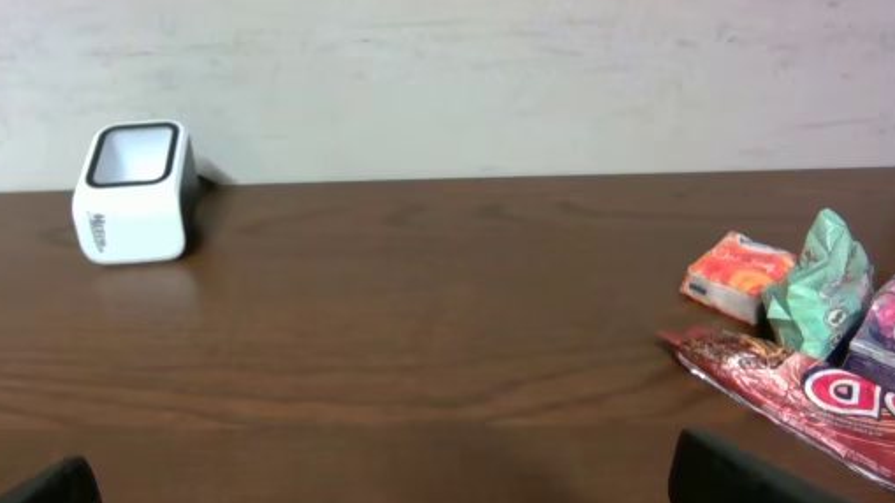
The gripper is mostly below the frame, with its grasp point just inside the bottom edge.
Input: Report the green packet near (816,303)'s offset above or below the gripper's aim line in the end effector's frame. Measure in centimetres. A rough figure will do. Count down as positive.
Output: 8
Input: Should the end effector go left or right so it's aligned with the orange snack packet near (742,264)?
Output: right
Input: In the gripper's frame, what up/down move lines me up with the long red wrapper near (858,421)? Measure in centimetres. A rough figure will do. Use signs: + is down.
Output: 11
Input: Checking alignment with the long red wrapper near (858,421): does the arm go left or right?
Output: right
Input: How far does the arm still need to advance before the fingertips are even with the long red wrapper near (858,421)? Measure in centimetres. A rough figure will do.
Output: 16
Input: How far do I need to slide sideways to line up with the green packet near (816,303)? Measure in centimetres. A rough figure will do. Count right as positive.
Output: 26
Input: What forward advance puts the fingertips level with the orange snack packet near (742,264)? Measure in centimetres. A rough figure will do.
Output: 29
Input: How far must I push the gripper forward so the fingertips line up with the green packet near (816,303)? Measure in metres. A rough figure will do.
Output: 0.23
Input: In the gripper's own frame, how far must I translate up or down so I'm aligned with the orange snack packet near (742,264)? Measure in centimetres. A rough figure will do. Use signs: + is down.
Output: 8
